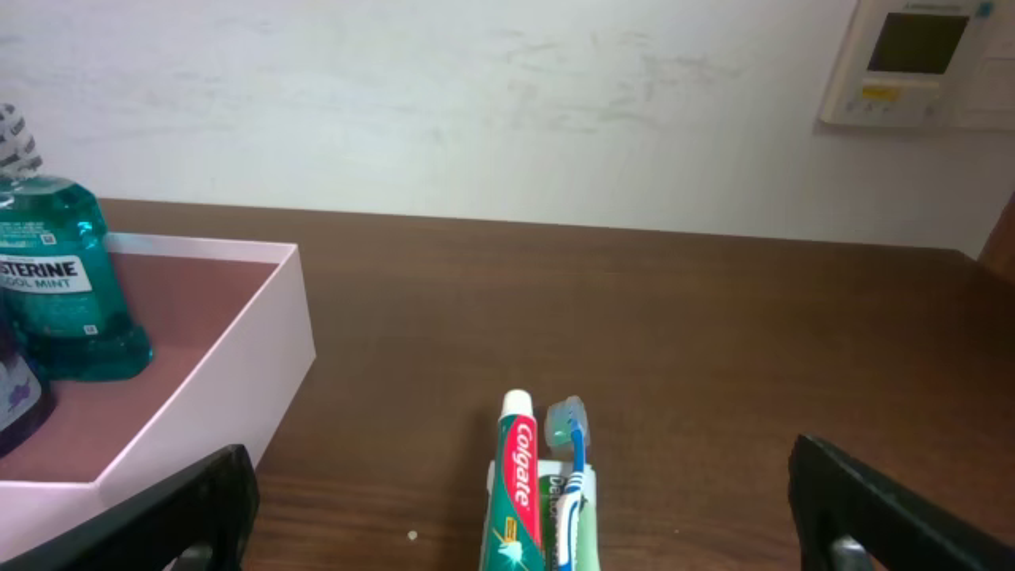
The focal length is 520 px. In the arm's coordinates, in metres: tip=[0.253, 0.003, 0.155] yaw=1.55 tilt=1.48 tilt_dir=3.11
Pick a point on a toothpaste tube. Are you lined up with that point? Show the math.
Toothpaste tube: at (513, 533)
Where the gripper would land if it went straight down: below the image
Error right in the image ≈ 0.011 m
Error up in the image ≈ 0.071 m
Image right, in the arm's axes = (cos(yaw), sin(yaw)) = (cos(1.55), sin(1.55)) = (0.021, 1.000)
Image up, in the arm's axes = (-sin(yaw), cos(yaw)) = (-1.000, 0.021)
Move = error right · image right + error up · image up = 0.011 · (0.021, 1.000) + 0.071 · (-1.000, 0.021) = (-0.071, 0.012) m
Goal = tip + move = (0.253, 0.003) + (-0.071, 0.012) = (0.182, 0.015) m
Length of the move = √((-0.071)² + 0.012²) = 0.072 m
Lined up (within 0.02 m)? 0.072 ≥ 0.02, so no
